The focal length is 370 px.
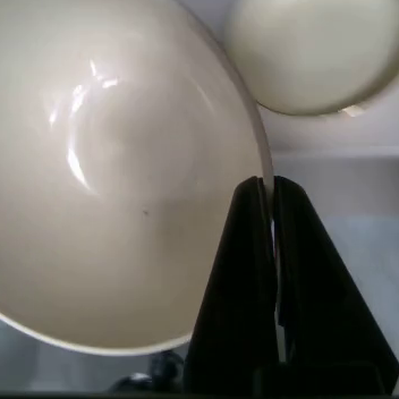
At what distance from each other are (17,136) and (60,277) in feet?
0.218

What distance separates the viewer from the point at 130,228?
0.188m

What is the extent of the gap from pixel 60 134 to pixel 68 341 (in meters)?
0.093

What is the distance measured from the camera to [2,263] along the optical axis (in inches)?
6.67

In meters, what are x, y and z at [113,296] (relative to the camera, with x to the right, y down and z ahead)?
(-0.038, 0.044, 0.175)

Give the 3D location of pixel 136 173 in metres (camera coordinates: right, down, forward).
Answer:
(-0.030, -0.013, 0.187)

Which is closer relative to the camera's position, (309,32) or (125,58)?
(125,58)

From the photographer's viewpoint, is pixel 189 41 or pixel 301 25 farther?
pixel 301 25

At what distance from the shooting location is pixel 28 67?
16.4 centimetres

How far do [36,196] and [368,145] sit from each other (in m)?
0.216

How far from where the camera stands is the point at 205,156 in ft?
0.550

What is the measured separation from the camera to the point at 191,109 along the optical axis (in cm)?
16.3

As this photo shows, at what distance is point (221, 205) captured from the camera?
0.165 meters

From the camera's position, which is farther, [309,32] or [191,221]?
[309,32]

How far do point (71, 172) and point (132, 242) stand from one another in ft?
0.147

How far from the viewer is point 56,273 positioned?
0.584 feet

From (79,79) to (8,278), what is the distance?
0.092 metres

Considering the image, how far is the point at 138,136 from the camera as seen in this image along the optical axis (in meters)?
0.181

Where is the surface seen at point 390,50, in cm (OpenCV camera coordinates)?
(14.3, -11.2, 26.2)

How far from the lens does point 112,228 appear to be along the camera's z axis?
0.622 feet

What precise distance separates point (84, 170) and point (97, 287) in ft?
0.187
